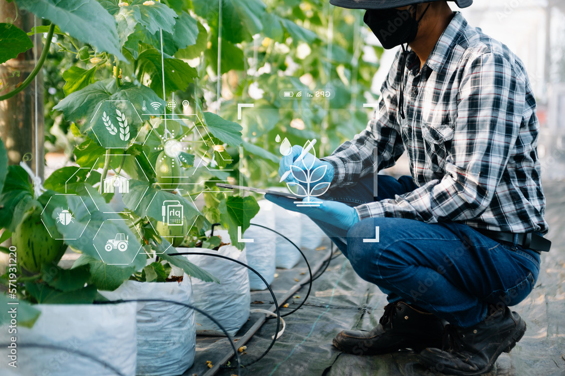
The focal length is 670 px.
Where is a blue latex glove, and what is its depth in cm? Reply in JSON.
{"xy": [321, 211], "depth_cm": 152.4}
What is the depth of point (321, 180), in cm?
170.0
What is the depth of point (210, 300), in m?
1.771
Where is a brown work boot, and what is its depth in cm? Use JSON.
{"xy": [394, 332], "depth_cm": 167.7}
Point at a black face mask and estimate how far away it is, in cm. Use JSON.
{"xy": [393, 25], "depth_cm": 158.5}
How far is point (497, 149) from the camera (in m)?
1.485
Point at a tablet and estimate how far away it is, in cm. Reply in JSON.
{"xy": [260, 191], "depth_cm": 148.5}
